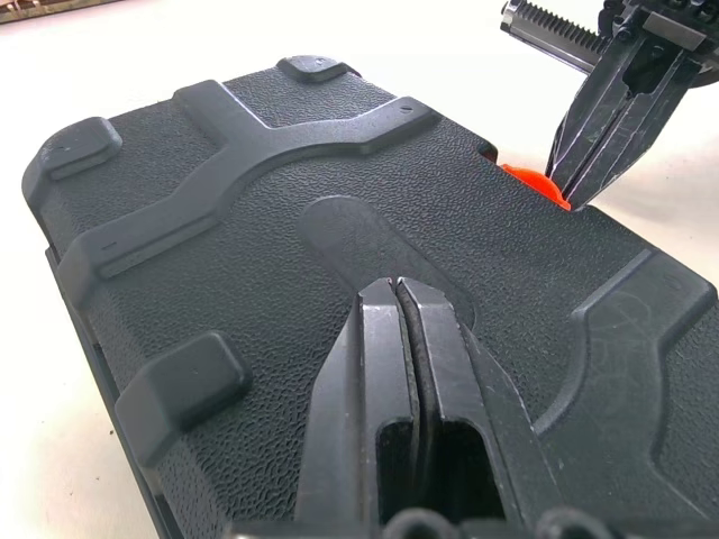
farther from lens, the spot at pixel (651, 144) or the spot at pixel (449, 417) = spot at pixel (651, 144)
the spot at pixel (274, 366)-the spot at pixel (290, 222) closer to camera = spot at pixel (274, 366)
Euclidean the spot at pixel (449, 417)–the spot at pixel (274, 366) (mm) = 57
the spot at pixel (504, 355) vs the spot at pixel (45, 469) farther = spot at pixel (45, 469)
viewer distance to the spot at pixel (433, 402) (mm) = 62
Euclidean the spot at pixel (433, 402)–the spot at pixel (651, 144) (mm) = 139
